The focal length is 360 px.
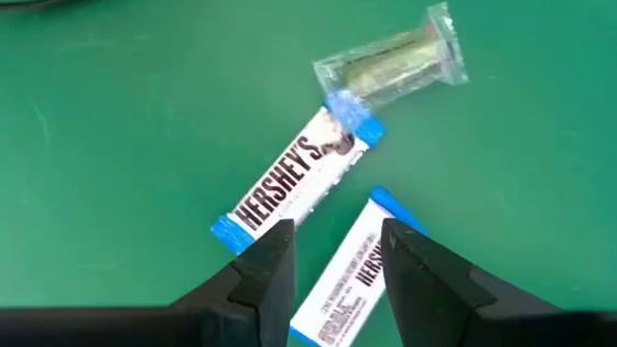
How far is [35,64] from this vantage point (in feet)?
0.62

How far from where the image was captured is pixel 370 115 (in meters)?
0.18

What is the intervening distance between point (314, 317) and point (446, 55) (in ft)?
0.46

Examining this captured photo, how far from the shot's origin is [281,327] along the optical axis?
0.253 feet

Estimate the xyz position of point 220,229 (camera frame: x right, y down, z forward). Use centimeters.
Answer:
(-4.2, 2.7, 17.3)

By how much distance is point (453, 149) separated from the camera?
179mm

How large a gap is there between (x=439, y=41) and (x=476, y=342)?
0.14 metres

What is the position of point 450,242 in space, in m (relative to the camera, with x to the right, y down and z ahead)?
(0.070, 0.034, 0.178)

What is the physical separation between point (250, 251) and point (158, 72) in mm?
143

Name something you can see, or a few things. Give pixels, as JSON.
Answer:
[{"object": "clear wrapped candy", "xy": [393, 64]}]

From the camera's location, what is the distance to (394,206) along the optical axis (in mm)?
171

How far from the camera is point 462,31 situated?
0.590 feet

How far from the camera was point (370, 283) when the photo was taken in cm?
17.2

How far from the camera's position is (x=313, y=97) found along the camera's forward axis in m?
0.18

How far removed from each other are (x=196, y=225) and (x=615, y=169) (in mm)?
210
